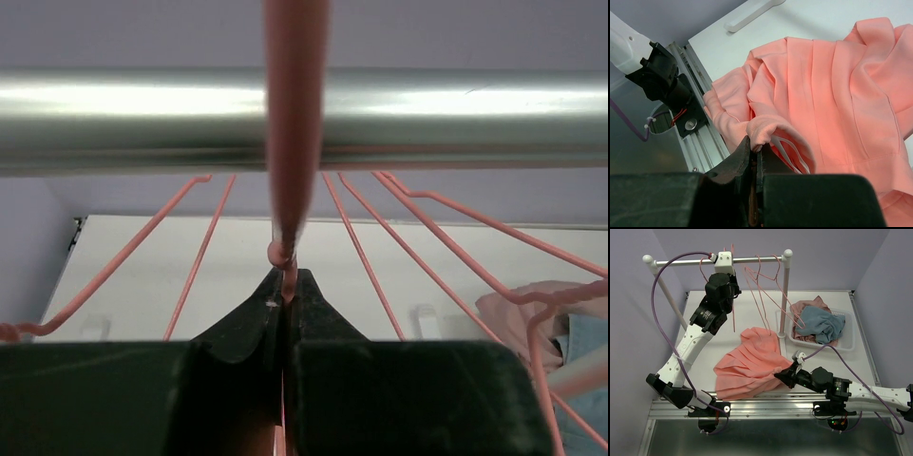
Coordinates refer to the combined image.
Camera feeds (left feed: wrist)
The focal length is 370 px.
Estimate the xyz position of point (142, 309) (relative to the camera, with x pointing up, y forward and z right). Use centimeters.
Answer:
(-12.4, 59.9, -26.7)

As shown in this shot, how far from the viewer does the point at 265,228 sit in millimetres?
707

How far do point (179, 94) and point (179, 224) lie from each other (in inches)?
26.47

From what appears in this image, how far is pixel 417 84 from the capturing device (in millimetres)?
72

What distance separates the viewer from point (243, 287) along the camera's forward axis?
2.074ft

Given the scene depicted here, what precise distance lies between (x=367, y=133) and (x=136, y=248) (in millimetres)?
676

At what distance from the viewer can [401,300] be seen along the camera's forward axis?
0.632m

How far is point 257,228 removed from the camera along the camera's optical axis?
708 millimetres

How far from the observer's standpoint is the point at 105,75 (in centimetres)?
6.8

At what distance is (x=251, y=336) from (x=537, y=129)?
72 millimetres

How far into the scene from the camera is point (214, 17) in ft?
1.394

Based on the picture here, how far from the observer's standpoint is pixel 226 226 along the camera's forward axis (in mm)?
707

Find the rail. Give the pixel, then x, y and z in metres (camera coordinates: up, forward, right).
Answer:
(456,117), at (0.022, 0.071, 0.029)

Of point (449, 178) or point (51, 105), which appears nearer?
point (51, 105)

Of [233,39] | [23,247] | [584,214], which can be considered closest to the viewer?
[233,39]

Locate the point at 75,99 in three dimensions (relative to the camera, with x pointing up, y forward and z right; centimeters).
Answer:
(2.4, 6.5, -4.1)

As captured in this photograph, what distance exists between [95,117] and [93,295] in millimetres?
639

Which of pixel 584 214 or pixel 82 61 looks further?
pixel 584 214

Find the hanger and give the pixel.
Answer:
(295, 115)
